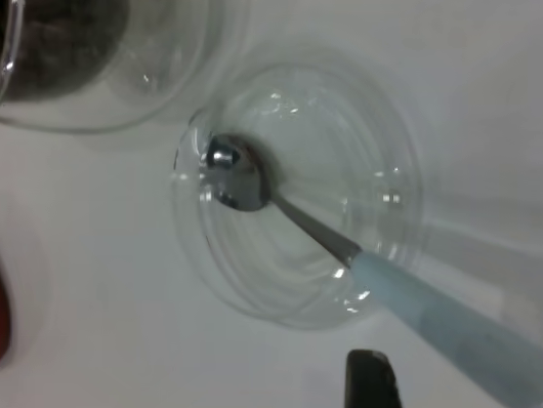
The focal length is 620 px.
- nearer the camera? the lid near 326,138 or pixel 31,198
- the lid near 326,138
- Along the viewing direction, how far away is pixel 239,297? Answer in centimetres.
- It's roughly 23.5 cm from the lens.
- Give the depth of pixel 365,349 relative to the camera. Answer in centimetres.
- About 20.0 cm from the camera.
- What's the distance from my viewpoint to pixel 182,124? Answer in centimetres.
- Approximately 24.4 cm.
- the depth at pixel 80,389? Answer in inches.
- Pixel 80,389 sits about 12.7 in away.
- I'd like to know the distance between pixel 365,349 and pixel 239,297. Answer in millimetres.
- The distance is about 56 mm.
